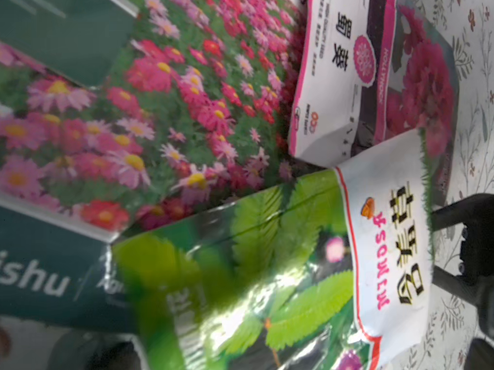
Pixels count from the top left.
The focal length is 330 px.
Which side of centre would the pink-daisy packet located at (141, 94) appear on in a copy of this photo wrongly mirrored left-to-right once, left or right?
Right.
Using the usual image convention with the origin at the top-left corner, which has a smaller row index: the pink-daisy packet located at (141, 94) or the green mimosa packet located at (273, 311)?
The pink-daisy packet.
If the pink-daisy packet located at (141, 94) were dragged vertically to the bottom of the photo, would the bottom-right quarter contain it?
No.
